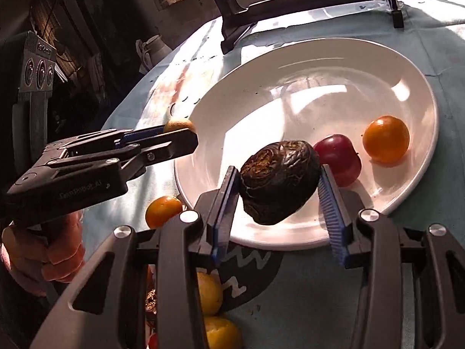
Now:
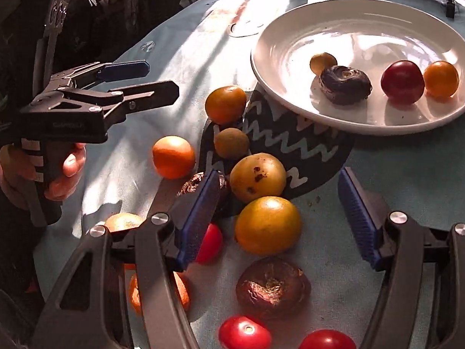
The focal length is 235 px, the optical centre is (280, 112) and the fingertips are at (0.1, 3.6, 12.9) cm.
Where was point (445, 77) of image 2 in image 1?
[389, 138]
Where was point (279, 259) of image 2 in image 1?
out of view
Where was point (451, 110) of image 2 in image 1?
[406, 179]
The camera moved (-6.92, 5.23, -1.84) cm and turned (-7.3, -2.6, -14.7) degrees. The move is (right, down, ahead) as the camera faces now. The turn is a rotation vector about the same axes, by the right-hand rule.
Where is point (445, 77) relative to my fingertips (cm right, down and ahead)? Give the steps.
In image 1: (389, 138)
Lens distortion: too large to triangulate
Estimated depth ≈ 17.1 cm
Right of the camera ≈ 14.8 cm
Down from the camera ≈ -3.2 cm
From the fingertips = (right, down, depth) − fingertips = (14.8, -3.2, 17.1) − (0.1, 3.6, 12.9) = (14.7, -6.8, 4.2) cm
Between the fingers? no
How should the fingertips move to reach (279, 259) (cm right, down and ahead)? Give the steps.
In image 1: out of view, so can't triangulate
Estimated depth ≈ 11.9 cm
Right of the camera ≈ -0.1 cm
Down from the camera ≈ 8.7 cm
From the fingertips = (right, down, depth) − fingertips = (-0.1, 8.7, 11.9) − (0.1, 3.6, 12.9) = (-0.2, 5.1, -1.0) cm
Between the fingers? no
